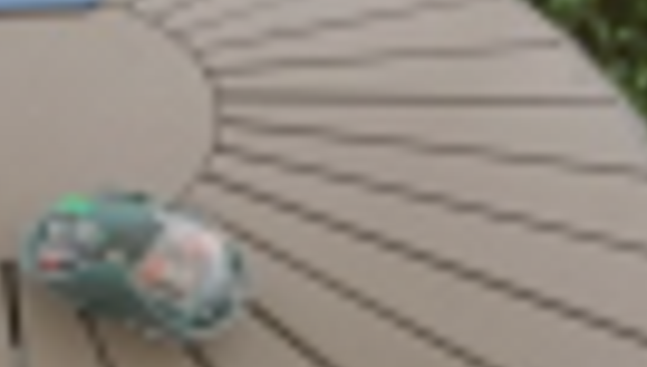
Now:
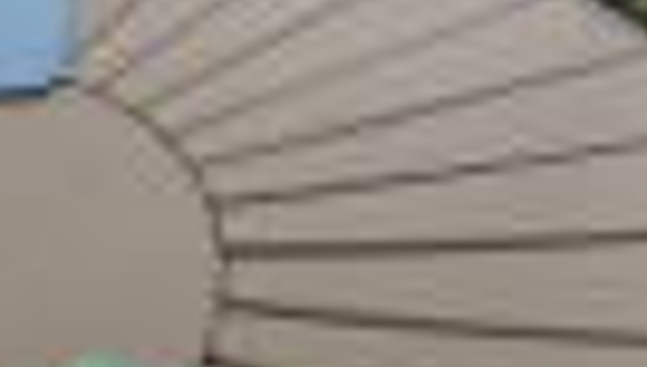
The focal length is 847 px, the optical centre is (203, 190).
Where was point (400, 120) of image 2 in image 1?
[325, 30]
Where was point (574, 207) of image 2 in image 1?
[437, 83]
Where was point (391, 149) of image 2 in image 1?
[319, 46]
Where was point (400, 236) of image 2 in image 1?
[327, 93]
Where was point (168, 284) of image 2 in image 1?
[190, 114]
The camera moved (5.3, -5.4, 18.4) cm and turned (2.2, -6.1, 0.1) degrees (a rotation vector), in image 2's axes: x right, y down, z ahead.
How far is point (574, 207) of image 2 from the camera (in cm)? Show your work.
Same point in image 1: (437, 83)
Lens distortion: too large to triangulate
Estimated depth: about 30.9 cm
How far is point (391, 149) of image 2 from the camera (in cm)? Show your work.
Same point in image 1: (319, 46)
Lens distortion: small
With the camera's turn undone = (319, 46) rotated by (-2.2, 6.1, -0.1) degrees = (411, 76)
Shift in y = 76 - 149 = -73 px
Pixels from centre = 76 - 190 = -114 px
Depth = (focal length * move down - pixels from centre * move ahead) / shift = (847 * (-5.4) - (-114) * 18.4) / (-73) = (-4573.8 - (-2097.6)) / (-73) = -2476.2 / (-73) = 33.9 cm
